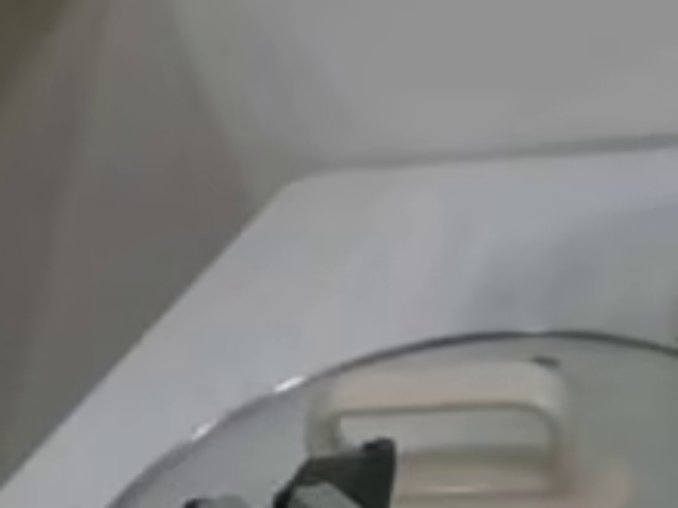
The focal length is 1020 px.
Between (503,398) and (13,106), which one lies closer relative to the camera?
(503,398)

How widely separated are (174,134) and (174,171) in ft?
0.093

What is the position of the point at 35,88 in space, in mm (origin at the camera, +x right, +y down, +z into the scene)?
(-213, -121, 791)

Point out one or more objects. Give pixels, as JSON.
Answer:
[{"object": "glass lid", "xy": [450, 459]}]

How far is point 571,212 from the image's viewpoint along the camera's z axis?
597 mm

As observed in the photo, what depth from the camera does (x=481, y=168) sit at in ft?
2.271

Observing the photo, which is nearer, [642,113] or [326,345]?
[326,345]

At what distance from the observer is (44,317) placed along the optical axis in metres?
0.866

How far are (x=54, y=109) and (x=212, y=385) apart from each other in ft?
1.225

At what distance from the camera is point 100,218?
818 mm

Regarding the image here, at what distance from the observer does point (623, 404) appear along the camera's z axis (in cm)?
40.1

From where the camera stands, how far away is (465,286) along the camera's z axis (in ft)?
1.743

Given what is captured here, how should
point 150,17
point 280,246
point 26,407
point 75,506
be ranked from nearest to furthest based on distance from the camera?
point 75,506 < point 280,246 < point 150,17 < point 26,407

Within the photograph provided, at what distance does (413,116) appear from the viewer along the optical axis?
28.26 inches

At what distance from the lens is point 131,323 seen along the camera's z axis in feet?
2.779

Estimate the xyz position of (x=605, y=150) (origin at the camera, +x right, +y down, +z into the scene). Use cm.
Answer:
(18.4, -7.2, 68.3)

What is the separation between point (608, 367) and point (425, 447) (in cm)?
12.8

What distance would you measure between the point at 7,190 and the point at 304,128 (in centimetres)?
24.1
